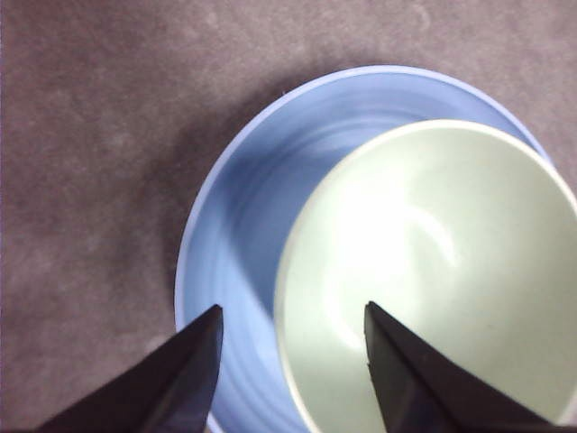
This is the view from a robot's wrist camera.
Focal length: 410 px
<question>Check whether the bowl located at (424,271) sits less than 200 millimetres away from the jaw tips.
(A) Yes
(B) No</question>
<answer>(A) Yes</answer>
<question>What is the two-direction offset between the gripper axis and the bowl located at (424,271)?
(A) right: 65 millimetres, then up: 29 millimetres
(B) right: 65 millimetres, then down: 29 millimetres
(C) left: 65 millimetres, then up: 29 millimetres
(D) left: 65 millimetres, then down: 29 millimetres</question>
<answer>(B) right: 65 millimetres, then down: 29 millimetres</answer>
